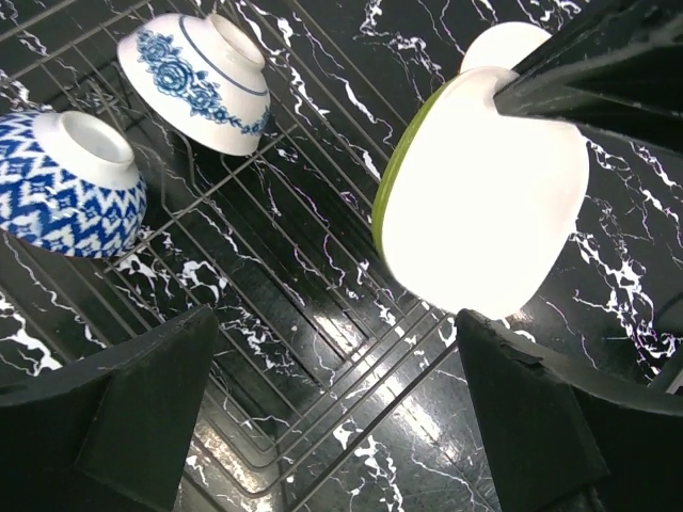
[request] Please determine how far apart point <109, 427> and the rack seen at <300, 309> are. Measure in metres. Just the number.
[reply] 0.293
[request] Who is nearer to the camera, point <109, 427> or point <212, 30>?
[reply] point <109, 427>
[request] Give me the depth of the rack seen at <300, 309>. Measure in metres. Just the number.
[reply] 0.372
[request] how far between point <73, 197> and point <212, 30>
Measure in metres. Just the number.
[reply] 0.143
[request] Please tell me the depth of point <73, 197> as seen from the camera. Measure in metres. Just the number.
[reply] 0.255
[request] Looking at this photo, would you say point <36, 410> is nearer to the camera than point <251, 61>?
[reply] yes
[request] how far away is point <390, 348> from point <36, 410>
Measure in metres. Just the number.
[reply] 0.339
